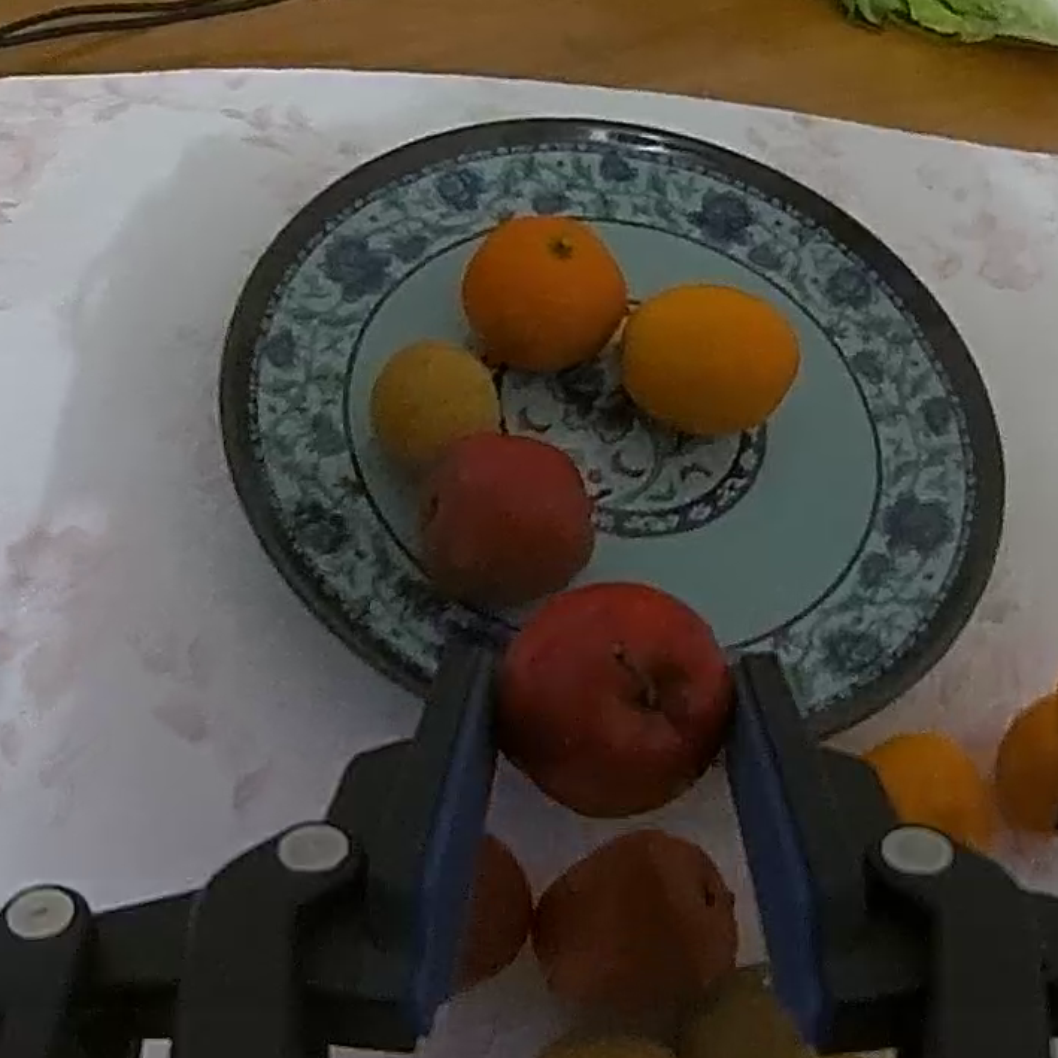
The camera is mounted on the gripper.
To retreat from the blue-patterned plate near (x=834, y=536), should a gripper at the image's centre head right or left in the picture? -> left
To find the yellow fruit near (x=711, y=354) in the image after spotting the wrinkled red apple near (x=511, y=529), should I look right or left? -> right
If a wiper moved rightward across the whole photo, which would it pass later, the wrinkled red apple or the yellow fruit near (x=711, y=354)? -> the yellow fruit
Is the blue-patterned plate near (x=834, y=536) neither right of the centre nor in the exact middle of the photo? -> no
